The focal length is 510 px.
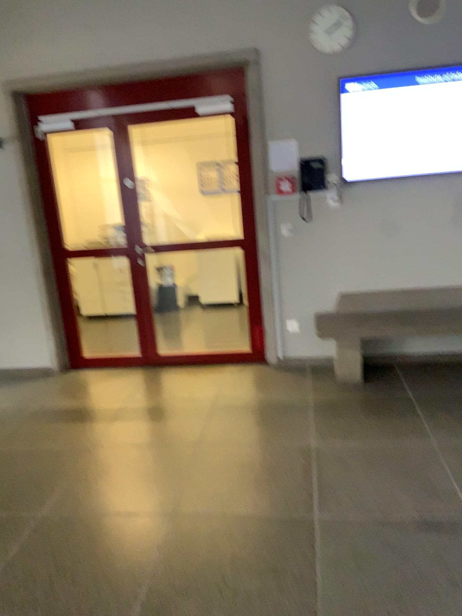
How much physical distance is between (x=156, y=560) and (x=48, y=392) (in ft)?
7.82

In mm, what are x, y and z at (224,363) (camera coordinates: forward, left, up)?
(4508, 54, -545)

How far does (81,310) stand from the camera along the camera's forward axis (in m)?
4.84

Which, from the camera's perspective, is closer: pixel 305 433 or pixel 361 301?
pixel 305 433

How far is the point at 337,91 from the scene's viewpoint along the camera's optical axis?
377cm

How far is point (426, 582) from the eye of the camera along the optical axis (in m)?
1.97

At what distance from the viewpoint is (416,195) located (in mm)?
3887

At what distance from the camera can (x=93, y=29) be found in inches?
156

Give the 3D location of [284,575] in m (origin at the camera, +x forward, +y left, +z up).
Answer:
(2.06, -0.22, -1.10)

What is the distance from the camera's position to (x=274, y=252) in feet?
13.5

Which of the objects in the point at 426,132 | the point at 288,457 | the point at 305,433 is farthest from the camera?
the point at 426,132

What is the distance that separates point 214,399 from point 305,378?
0.81m

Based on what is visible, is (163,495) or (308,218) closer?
(163,495)

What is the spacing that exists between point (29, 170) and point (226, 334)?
2.19 m

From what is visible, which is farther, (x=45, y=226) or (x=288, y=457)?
(x=45, y=226)

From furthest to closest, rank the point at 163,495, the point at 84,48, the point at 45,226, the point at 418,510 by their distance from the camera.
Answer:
the point at 45,226 → the point at 84,48 → the point at 163,495 → the point at 418,510

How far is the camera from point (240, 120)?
13.2 feet

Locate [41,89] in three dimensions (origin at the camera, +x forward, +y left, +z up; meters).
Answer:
(4.13, 1.52, 1.71)

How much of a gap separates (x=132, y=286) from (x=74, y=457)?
1.72 m

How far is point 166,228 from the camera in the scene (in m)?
4.44

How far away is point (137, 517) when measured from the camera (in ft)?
8.30

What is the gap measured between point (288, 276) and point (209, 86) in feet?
5.26

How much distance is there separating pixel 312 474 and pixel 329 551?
573mm
